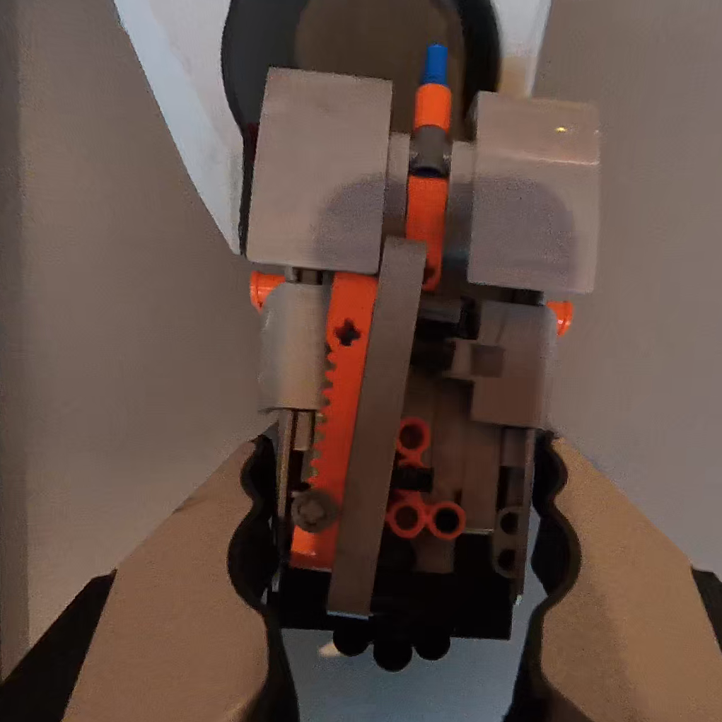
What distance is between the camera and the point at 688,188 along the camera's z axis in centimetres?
17.0

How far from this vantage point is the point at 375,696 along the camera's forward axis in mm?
145

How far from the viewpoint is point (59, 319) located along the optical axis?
0.168m

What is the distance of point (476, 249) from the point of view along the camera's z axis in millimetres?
113

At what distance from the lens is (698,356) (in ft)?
0.528

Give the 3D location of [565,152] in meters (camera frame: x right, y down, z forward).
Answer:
(0.040, -0.038, 0.118)

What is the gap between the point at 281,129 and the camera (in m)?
0.120

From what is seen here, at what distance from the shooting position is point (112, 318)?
0.550 ft

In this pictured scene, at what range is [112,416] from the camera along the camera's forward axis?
0.163m

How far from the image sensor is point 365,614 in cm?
9.6
